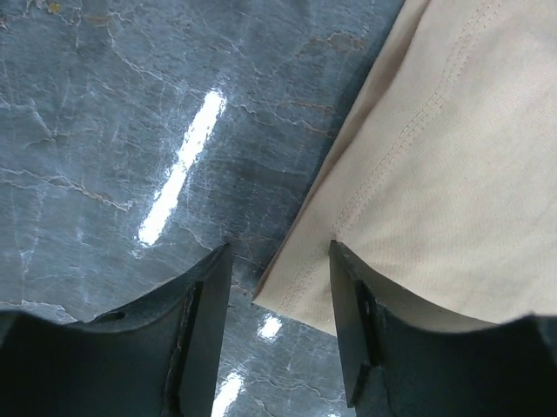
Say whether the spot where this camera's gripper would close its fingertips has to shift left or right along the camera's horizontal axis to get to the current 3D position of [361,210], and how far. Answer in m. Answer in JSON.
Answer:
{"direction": "right", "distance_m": 0.036}

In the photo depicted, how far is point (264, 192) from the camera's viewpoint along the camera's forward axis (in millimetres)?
146

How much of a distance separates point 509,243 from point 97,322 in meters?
0.168

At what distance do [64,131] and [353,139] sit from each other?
0.117 m

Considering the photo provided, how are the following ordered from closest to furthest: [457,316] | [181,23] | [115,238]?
[457,316] < [181,23] < [115,238]

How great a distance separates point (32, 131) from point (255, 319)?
12.4cm

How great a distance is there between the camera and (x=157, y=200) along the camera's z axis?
0.145 m

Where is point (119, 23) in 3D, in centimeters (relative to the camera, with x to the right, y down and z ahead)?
(-6.1, -7.0, 12.7)

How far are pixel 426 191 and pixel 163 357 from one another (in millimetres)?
125

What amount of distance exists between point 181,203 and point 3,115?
77mm

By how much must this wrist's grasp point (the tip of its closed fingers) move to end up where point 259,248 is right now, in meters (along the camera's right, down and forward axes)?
(-0.009, -0.001, 0.004)

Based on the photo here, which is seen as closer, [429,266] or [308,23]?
[308,23]

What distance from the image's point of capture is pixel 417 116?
0.140 meters

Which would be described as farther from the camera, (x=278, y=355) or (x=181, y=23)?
(x=278, y=355)

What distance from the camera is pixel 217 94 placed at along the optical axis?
0.135 metres

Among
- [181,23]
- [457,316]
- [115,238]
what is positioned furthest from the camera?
[115,238]

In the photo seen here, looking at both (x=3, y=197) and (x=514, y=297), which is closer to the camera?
(x=3, y=197)

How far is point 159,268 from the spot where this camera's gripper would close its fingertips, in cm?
5.5

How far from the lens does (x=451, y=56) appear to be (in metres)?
0.134

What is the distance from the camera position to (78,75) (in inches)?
5.14

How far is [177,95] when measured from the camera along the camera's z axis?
134 millimetres

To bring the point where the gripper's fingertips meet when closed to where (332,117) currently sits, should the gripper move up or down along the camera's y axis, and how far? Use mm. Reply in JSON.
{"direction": "up", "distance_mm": 56}

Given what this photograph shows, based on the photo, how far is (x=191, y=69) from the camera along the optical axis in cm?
13.2

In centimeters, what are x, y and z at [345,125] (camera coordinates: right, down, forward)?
(2.5, -3.5, 14.0)

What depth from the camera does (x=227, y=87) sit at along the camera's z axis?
134 millimetres

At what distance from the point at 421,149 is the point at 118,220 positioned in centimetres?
13.3

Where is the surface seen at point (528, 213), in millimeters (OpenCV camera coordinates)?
(112, 2, 153)
